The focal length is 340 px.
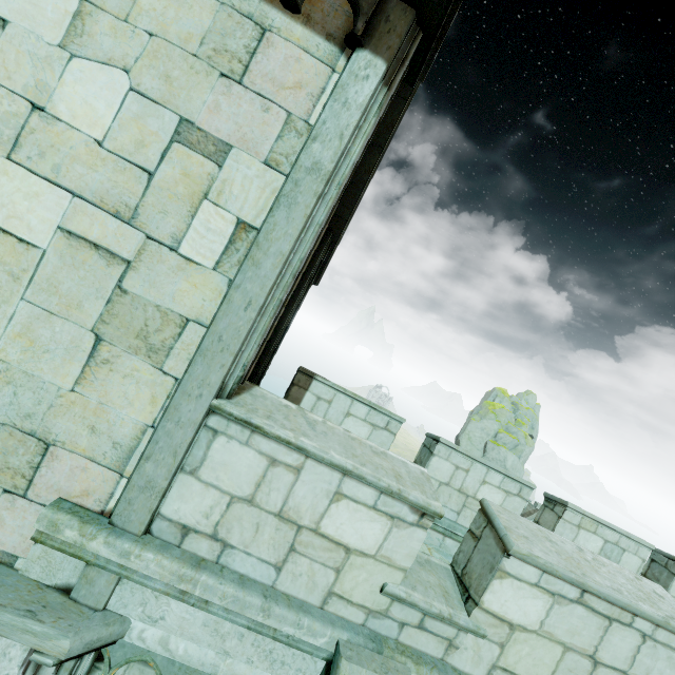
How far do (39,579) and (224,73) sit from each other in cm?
423

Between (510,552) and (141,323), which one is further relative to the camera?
(510,552)

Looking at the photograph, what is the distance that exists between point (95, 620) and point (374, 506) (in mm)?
2332

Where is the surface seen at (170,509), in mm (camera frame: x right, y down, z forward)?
(-1364, 1407, 2754)

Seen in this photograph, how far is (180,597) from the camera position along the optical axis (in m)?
2.68

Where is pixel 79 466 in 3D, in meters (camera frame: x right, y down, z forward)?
(-2.04, 1.02, 2.67)

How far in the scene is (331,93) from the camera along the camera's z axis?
106 inches

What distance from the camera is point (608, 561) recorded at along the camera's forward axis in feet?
12.0

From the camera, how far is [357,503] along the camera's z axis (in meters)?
2.89

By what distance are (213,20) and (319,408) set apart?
17.3ft

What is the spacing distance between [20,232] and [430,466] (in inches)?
261

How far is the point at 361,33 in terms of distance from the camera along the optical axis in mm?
2695

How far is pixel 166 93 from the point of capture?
2.59m

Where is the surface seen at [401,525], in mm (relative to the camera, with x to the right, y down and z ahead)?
(555, 1637, 2936)

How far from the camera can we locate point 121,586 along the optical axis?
8.96ft

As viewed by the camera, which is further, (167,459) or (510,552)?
(510,552)

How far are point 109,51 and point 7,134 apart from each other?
0.98m

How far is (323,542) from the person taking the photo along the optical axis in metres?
2.88

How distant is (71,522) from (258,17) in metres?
4.12

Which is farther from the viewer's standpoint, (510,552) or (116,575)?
(510,552)

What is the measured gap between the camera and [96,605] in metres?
2.68
